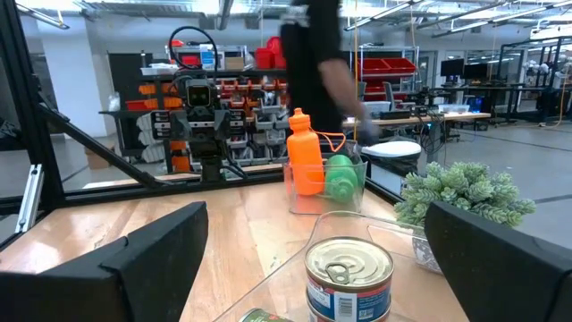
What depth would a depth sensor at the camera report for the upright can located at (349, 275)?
Somewhere near 0.26 metres.

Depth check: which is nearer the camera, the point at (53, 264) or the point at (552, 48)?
The point at (53, 264) is closer.

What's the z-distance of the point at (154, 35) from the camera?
4.90 metres, roughly.

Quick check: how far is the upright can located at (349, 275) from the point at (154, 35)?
Estimated: 5.69 metres.

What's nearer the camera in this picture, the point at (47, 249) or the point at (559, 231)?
That's the point at (47, 249).

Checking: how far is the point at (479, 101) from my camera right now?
5.02 metres.

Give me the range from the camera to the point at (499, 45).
It's about 5.21 metres away.

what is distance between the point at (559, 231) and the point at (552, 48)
4.78 metres or so.

